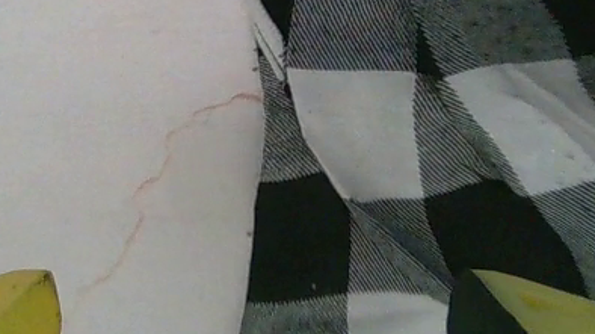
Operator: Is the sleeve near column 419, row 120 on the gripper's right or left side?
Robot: Right.
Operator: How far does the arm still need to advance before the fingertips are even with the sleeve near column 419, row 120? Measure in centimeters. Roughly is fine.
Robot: 8 cm.
